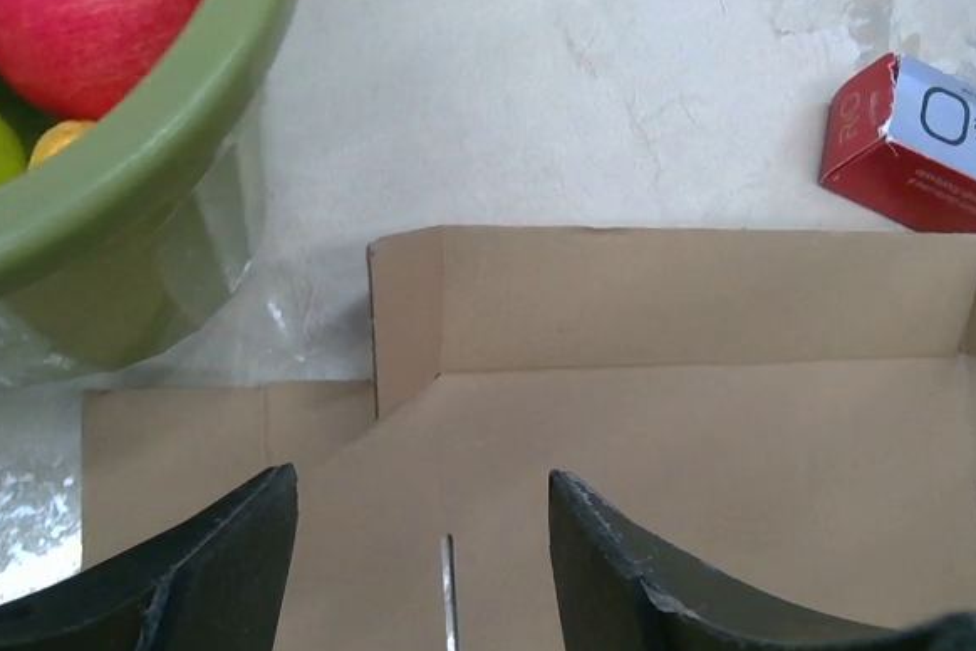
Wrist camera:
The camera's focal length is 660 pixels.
Prompt: Which edge of the photo, right or left, is the box near (903, 156) farther from?
Response: Left.

Prompt: Looking at a transparency of this image from its reverse side, is the cardboard near (765, 391) to the left or right?
Response: Left.

Prompt: If this photo were rotated 180 degrees, would the green tub near (74, 223) end up left of centre?
Response: No.

